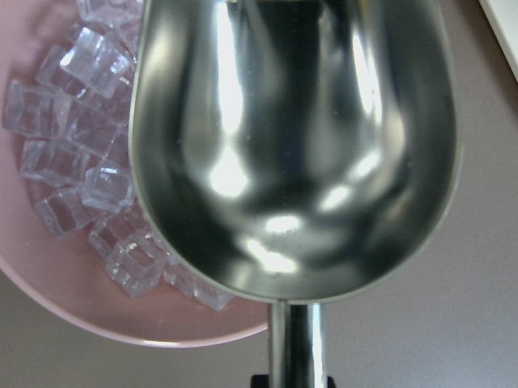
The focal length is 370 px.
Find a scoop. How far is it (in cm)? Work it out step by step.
Position in the image: (294, 141)
Edge pixels: (138, 194), (450, 194)
Size in pixels = 450 - 138 = 312 px
Real size ≈ 10.4 cm
Depth = focal length * real size / size in pixels = 370 * 10.4 / 312 = 12.3 cm
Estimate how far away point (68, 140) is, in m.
0.193
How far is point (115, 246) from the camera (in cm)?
20.2
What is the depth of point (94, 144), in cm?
19.7
